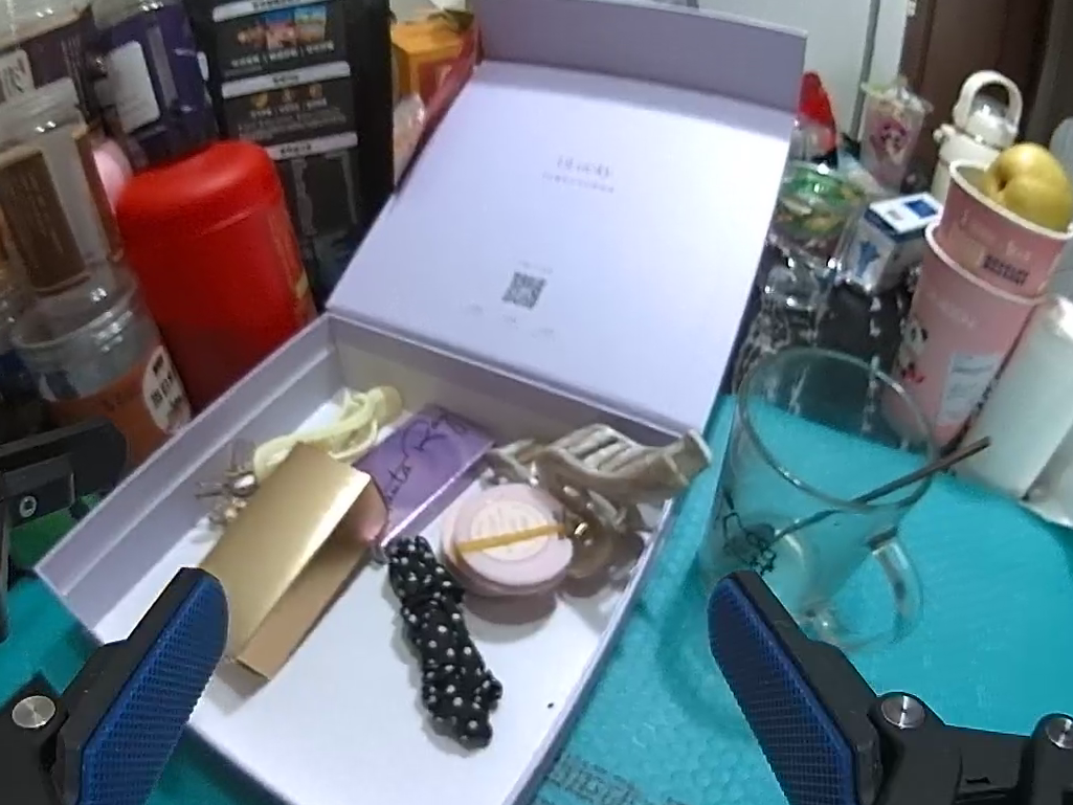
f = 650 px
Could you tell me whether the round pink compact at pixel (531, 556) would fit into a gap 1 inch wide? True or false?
False

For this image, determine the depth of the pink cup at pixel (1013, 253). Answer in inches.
9.4 inches

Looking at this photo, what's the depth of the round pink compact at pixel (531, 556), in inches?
10.4 inches

